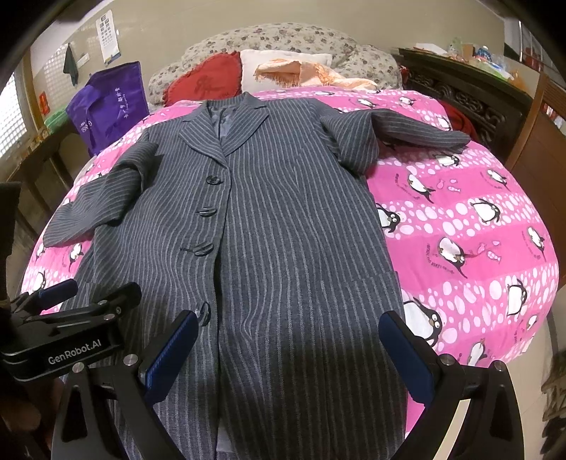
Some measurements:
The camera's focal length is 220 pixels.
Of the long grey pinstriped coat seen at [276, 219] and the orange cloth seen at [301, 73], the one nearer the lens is the long grey pinstriped coat.
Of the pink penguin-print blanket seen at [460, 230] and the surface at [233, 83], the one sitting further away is the surface at [233, 83].
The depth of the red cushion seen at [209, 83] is 27.9 inches.
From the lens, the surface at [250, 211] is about 9.8 inches away.
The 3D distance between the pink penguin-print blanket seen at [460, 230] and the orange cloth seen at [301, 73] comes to 29.4 inches.
